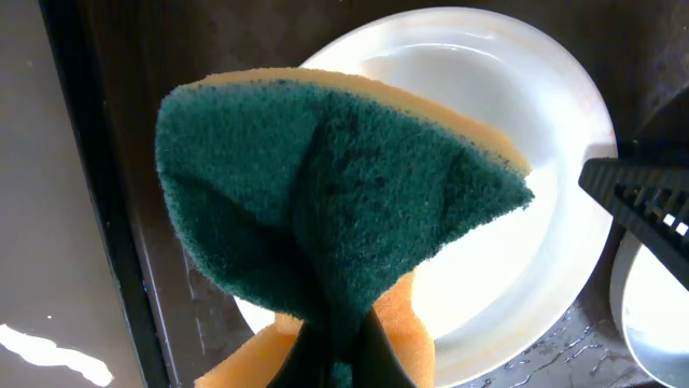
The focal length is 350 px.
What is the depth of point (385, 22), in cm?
13.9
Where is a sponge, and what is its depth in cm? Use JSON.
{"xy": [331, 176], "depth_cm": 7.3}
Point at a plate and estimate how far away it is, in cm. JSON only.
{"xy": [469, 58], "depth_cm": 15.5}
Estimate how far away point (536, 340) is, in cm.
22.3
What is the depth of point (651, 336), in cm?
24.0
